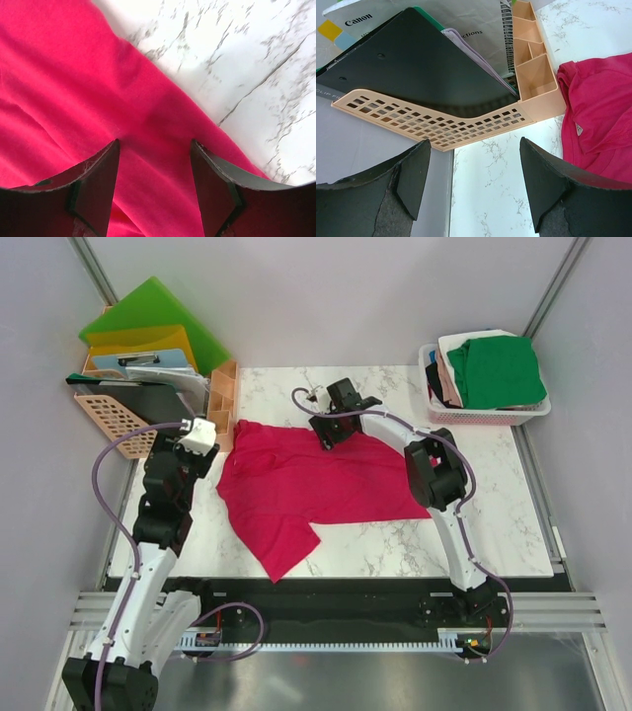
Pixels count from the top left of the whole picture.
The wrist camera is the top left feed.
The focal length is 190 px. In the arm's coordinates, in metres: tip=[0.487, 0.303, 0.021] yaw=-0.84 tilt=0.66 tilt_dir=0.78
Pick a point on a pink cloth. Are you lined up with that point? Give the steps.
Pink cloth: pixel (74, 88)
Going straight down, the gripper lands at: (154, 146)
Gap right in the picture ≈ -0.058 m
Gap up in the picture ≈ 0.044 m
Picture right, in the arm's axes = (cos(yaw), sin(yaw)) = (cos(-0.84), sin(-0.84)) = (0.667, -0.745)
Picture up, in the arm's axes = (-sin(yaw), cos(yaw)) = (0.745, 0.667)
Move = gap right · picture right + gap up · picture up = -0.058 · (0.667, -0.745) + 0.044 · (0.745, 0.667) = (-0.006, 0.073) m
New position = tip + move = (0.487, 0.303) + (-0.006, 0.073) = (0.481, 0.376) m
Distance to move = √((-0.006)² + 0.073²) = 0.073 m
Lined up (within 0.02 m)? 0.073 ≥ 0.02, so no
